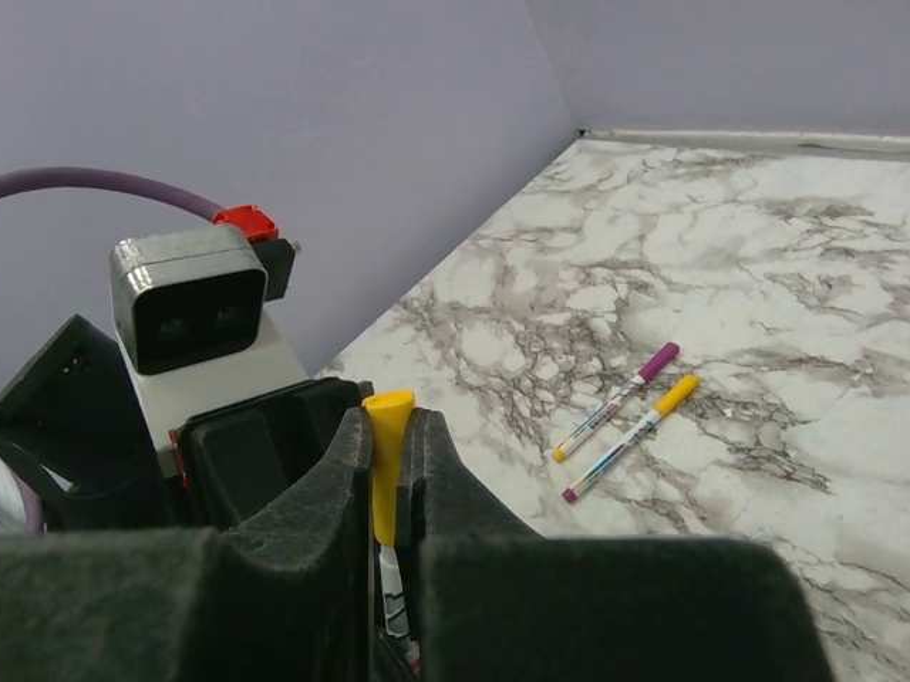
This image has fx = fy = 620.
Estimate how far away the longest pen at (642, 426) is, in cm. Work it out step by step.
Real size ≈ 14.2 cm
Opposite edges: (565, 499), (695, 377)
Size in the image = sqrt((695 - 565)^2 + (499 - 377)^2) = 178 px
Distance from the camera = focal length * real size / size in the image = 620 * 14.2 / 178 = 49.5 cm
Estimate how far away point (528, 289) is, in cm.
69.3
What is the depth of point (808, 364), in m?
0.454
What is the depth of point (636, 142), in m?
0.810
